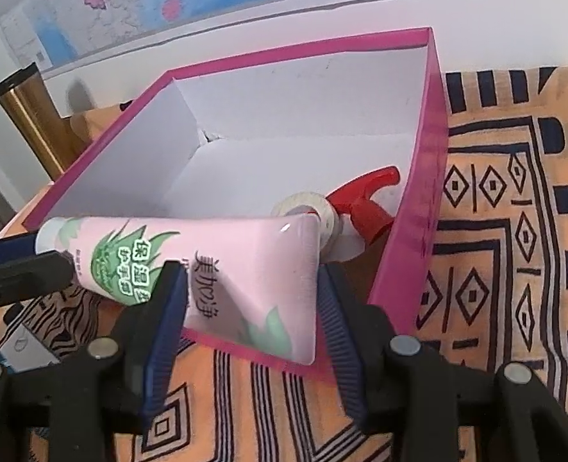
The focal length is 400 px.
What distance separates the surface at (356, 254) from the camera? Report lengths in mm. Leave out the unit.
284
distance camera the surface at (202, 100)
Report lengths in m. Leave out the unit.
0.416
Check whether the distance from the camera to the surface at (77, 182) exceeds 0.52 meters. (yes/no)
No
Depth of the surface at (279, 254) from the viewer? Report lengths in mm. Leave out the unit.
124
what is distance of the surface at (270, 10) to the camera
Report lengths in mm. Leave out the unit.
350
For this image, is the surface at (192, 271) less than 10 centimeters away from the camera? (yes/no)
No
